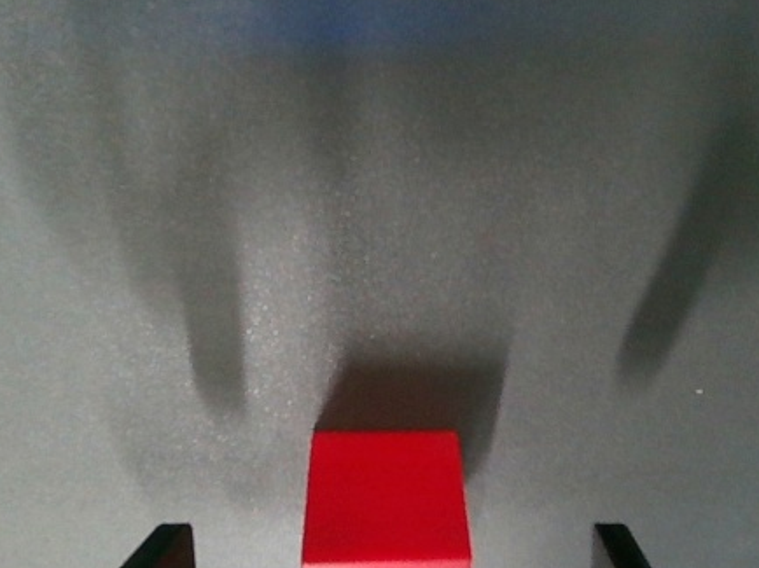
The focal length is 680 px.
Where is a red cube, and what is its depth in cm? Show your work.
Location: (387, 530)
Endpoints: (303, 538), (469, 538)
Apparent span = 469 - 303 = 166 px
Real span ~ 3.5 cm
Depth = focal length * real span / apparent span = 680 * 3.5 / 166 = 14.3 cm
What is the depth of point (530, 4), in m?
0.11
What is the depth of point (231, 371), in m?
0.15
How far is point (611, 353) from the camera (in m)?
0.15
